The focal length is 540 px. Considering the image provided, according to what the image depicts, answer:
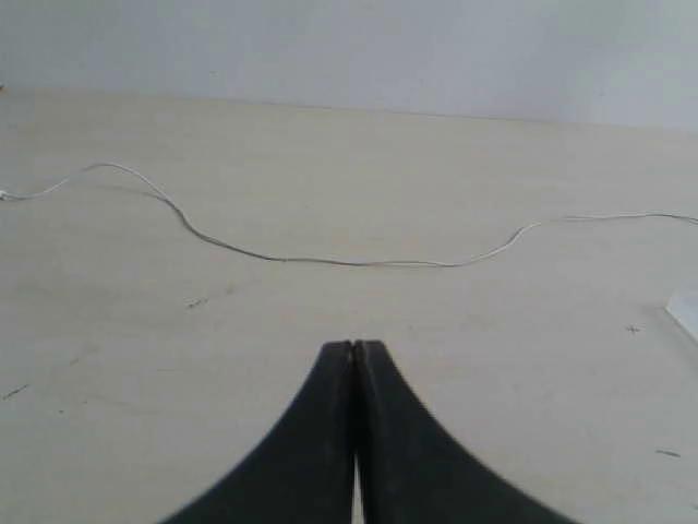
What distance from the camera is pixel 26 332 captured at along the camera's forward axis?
0.345 m

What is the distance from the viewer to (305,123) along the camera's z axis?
649 millimetres

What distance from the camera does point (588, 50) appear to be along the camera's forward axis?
693 mm

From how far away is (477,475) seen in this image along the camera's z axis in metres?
0.068

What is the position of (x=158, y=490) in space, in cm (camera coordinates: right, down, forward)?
(-9.5, 12.8, 27.4)

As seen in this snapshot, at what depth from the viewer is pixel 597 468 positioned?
1.031 ft

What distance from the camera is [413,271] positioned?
1.448ft

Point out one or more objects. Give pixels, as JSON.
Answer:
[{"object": "clear case", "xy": [686, 311]}]

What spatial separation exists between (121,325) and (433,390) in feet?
0.686

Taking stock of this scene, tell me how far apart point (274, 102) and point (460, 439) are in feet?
1.613

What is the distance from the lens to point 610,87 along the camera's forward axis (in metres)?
0.730

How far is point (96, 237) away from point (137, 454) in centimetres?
20.3

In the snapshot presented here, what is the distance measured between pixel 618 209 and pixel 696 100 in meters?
0.323

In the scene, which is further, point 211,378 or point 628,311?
point 628,311

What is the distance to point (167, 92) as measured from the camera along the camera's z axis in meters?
0.658

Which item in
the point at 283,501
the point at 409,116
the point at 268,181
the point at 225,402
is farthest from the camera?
the point at 409,116

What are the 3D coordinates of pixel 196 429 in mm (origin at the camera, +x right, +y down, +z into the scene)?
(-84, 108, 304)

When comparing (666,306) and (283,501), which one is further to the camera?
(666,306)
